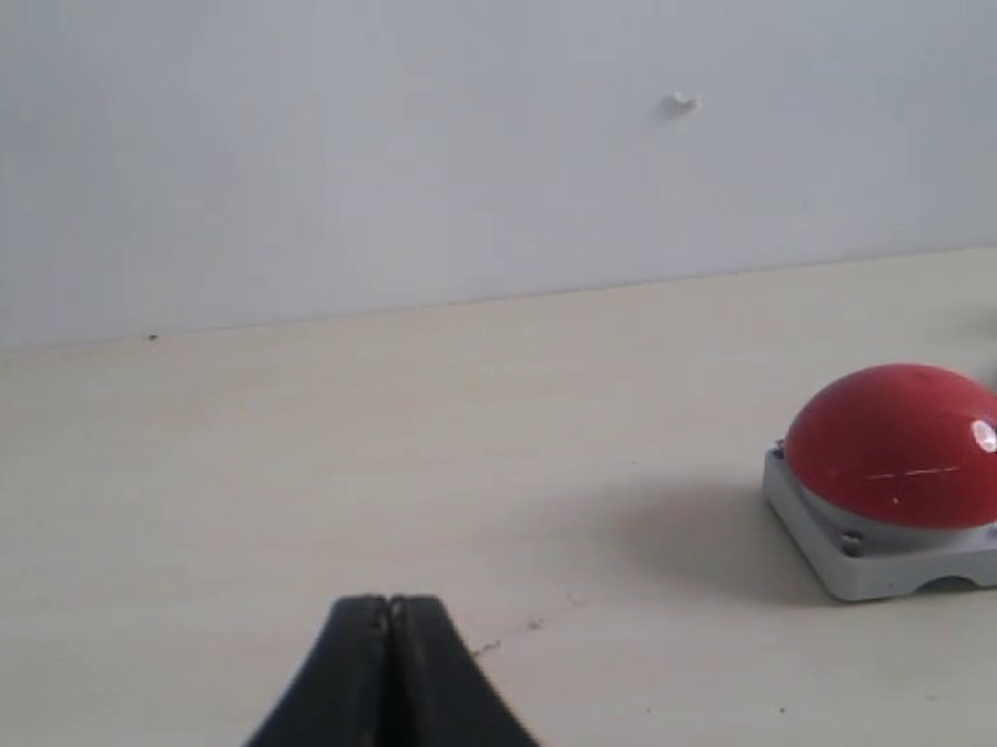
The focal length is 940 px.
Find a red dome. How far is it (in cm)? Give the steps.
Pixel: (893, 443)
Endpoints: (891, 364), (891, 523)
Apparent size = 523 - 364 = 159 px
True size: about 6.7 cm
Depth = focal length * true size / apparent size = 940 * 6.7 / 159 = 39.6 cm
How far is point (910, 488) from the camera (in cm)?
35.8
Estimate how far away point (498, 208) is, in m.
0.678
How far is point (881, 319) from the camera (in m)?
0.592
